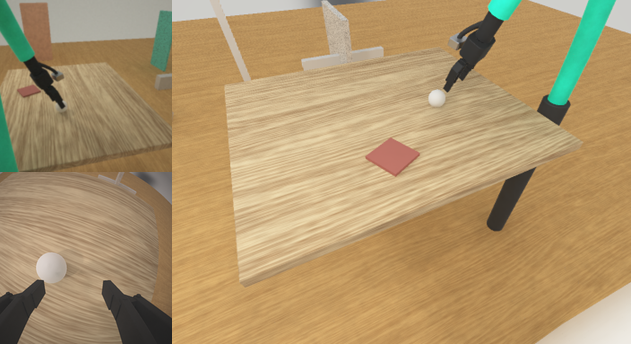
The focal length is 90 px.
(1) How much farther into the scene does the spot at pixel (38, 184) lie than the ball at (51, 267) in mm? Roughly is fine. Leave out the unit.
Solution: 113
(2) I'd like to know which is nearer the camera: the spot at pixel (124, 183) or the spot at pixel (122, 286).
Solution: spot at pixel (122, 286)
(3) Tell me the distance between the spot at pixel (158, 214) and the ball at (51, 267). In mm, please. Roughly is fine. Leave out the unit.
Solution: 2693
